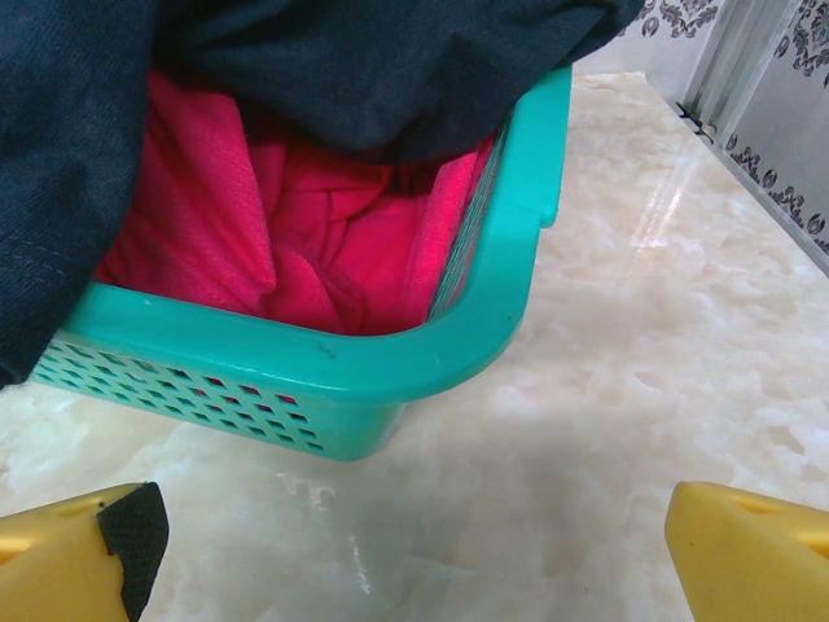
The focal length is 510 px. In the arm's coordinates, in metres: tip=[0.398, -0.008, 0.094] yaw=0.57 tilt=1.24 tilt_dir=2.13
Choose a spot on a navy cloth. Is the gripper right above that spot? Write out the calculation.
Navy cloth: pixel (258, 65)
Going straight down, the gripper lands: below the picture
Error right in the picture ~ -0.045 m
Error up in the picture ~ 0.115 m
Picture right, in the arm's axes = (cos(yaw), sin(yaw)) = (cos(0.57), sin(0.57)) = (0.842, 0.540)
Picture up, in the arm's axes = (-sin(yaw), cos(yaw)) = (-0.540, 0.842)
Move = error right * picture right + error up * picture up = -0.045 * (0.842, 0.540) + 0.115 * (-0.540, 0.842) = (-0.100, 0.073) m
Target = tip + move = (0.398, -0.008) + (-0.100, 0.073) = (0.298, 0.065) m
Distance to move = sqrt((-0.100)**2 + 0.073**2) = 0.124 m
Lined up (within 0.02 m)? 0.124 >= 0.02, so no
